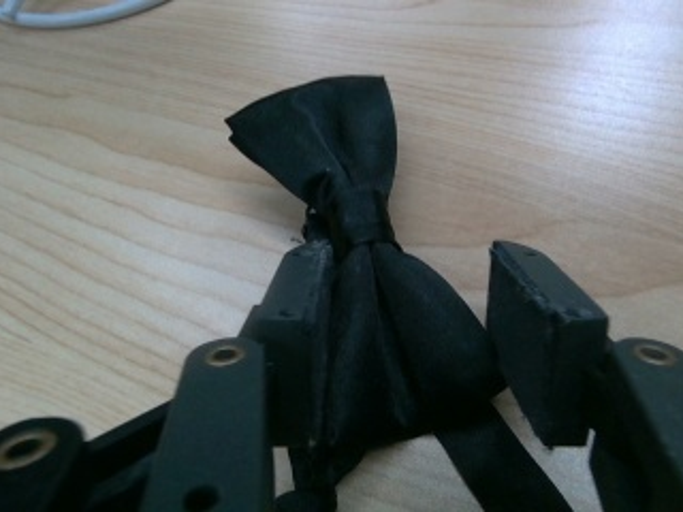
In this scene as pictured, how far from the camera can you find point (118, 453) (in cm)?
6.3

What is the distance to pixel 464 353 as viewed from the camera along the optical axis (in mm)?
88

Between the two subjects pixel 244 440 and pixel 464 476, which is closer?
pixel 244 440

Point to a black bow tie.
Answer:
[351, 201]

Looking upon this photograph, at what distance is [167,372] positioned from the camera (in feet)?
0.40

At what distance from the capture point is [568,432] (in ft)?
0.23

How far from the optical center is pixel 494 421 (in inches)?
3.42

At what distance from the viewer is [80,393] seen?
122 millimetres

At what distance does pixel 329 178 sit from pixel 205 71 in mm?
105

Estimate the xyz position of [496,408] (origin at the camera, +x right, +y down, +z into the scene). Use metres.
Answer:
(0.030, 0.030, 0.089)

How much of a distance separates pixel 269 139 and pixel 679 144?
0.12 m

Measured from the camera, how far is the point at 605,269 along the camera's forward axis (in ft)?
0.39

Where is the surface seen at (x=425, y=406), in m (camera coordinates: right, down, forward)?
(0.016, 0.028, 0.086)

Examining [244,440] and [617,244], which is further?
[617,244]

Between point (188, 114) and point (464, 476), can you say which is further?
point (188, 114)

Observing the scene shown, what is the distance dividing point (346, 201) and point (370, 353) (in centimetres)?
3.4

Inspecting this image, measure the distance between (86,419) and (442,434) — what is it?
88 millimetres

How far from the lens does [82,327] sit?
133 mm
